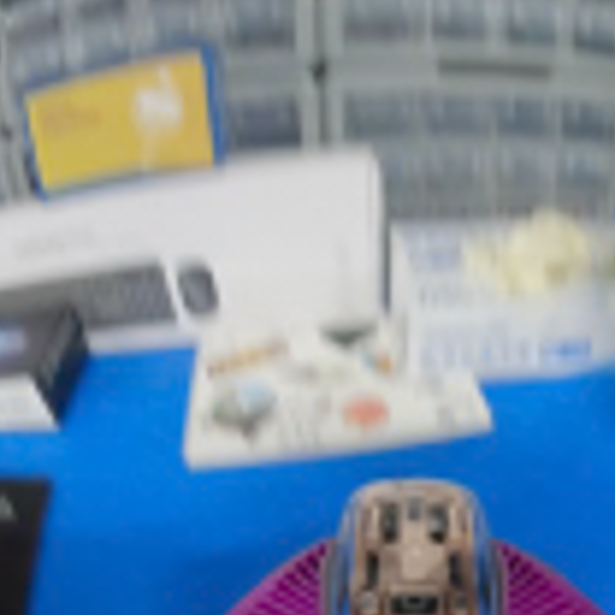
How distant is the spot at pixel [56, 541] from the small white tray near [334, 399]? [m] Answer in JSON.
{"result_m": 0.223}
Can you tell how far the small white tray near [334, 399] is from the camera? [m] Answer in JSON.
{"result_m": 0.366}
Pick the farther one: the spot at pixel [464, 180] or the spot at pixel [192, 186]. Answer in JSON.
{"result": "spot at pixel [464, 180]"}
Check whether the distance from the camera to the spot at pixel [204, 192] exceeds 0.9 metres. Answer in JSON.
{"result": false}
Measure the straight-line distance from the spot at pixel [600, 50] to the spot at pixel [121, 263]. [m] Answer in JSON.
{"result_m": 0.441}
